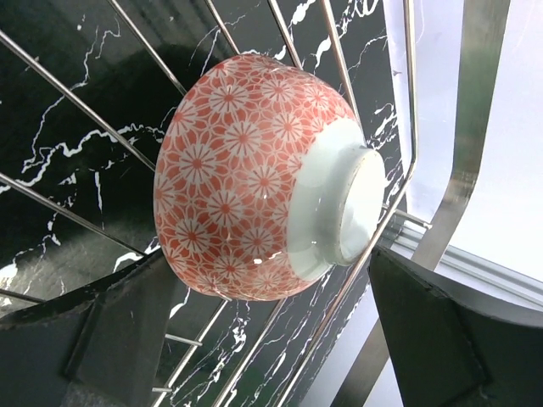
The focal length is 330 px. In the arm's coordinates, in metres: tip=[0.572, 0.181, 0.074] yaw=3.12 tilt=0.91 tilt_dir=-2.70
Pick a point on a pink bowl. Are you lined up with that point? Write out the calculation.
Pink bowl: pixel (270, 181)
Where the gripper would land, going straight down: (270, 250)
Gap right in the picture ≈ -0.020 m
Gap up in the picture ≈ 0.047 m
Picture right, in the arm's axes = (cos(yaw), sin(yaw)) = (cos(3.12), sin(3.12)) = (-1.000, 0.022)
Picture up, in the arm's axes = (-sin(yaw), cos(yaw)) = (-0.022, -1.000)
Move = gap right · picture right + gap up · picture up = -0.020 · (-1.000, 0.022) + 0.047 · (-0.022, -1.000) = (0.019, -0.047) m
Target = tip + move = (0.572, 0.181) + (0.019, -0.047) = (0.591, 0.134) m
Distance to move = √(0.019² + (-0.047)²) = 0.051 m
Lined up (within 0.02 m)? 0.051 ≥ 0.02, so no
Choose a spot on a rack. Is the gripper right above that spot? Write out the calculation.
Rack: pixel (112, 131)
Where the gripper would land, going straight down: (270, 250)
Gap right in the picture ≈ -0.033 m
Gap up in the picture ≈ 0.052 m
Picture right, in the arm's axes = (cos(yaw), sin(yaw)) = (cos(3.12), sin(3.12)) = (-1.000, 0.022)
Picture up, in the arm's axes = (-sin(yaw), cos(yaw)) = (-0.022, -1.000)
Move = gap right · picture right + gap up · picture up = -0.033 · (-1.000, 0.022) + 0.052 · (-0.022, -1.000) = (0.032, -0.053) m
Target = tip + move = (0.572, 0.181) + (0.032, -0.053) = (0.604, 0.128) m
Distance to move = √(0.032² + (-0.053)²) = 0.062 m
Lined up (within 0.02 m)? 0.062 ≥ 0.02, so no
